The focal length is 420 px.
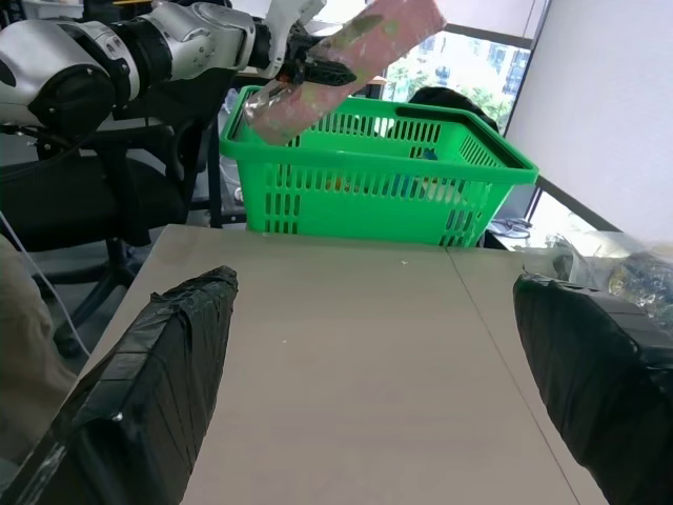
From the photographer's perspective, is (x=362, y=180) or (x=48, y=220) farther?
(x=48, y=220)

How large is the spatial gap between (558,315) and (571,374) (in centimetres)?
1.1

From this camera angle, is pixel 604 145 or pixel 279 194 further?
pixel 604 145

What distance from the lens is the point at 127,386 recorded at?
5.7cm

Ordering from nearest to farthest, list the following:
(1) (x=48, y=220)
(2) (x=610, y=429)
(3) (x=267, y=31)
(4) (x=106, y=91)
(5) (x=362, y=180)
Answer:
(2) (x=610, y=429) < (4) (x=106, y=91) < (3) (x=267, y=31) < (5) (x=362, y=180) < (1) (x=48, y=220)

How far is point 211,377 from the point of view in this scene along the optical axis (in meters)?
0.09

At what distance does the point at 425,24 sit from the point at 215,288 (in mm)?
489

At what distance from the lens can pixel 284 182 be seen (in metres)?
0.53

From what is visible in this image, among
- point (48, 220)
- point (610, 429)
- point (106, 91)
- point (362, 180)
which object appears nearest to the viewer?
point (610, 429)

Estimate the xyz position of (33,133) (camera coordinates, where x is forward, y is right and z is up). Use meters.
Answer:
(0.304, -0.221, 0.089)

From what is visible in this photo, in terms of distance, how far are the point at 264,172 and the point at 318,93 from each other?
11.6cm

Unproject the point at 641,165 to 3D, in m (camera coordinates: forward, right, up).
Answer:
(0.861, 0.657, 0.185)

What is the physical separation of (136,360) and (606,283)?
553 mm

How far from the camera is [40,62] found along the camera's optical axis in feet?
0.93

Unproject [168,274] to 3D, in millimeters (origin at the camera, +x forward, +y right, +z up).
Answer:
(468, -184, -24)

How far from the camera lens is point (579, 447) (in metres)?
0.07

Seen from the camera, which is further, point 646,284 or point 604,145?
point 604,145

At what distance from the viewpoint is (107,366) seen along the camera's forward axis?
0.06 metres

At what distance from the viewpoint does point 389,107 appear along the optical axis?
2.474 ft

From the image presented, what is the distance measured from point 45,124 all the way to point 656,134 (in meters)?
1.04

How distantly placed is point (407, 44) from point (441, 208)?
0.706 ft

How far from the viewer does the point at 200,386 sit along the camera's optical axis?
78 mm

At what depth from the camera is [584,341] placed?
7.3cm
